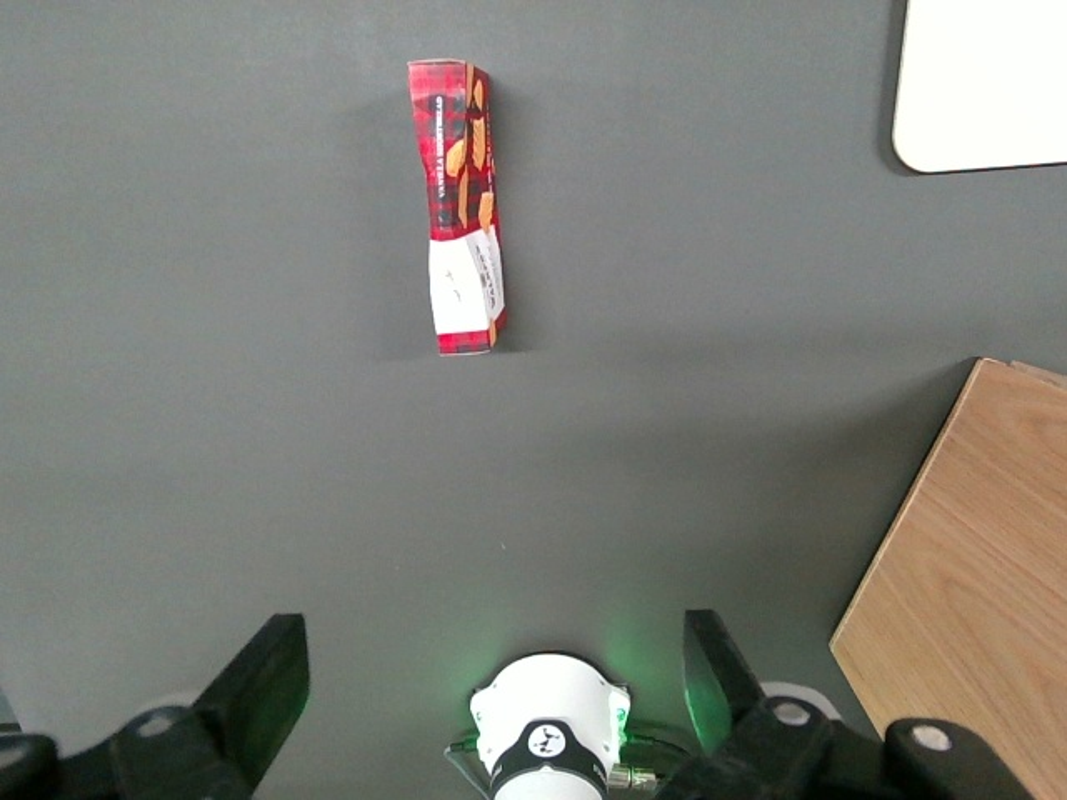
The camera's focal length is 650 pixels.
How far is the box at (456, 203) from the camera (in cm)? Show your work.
Physical size ≈ 20.9 cm
Opposite edges: (447, 60), (467, 351)
Apparent size = √((467 - 447)² + (351 - 60)²) = 292 px
Distance = focal length · physical size / apparent size = 650 · 20.9 / 292 = 46.5 cm
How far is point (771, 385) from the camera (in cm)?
62.2
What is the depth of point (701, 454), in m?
0.650
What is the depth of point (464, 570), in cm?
71.1
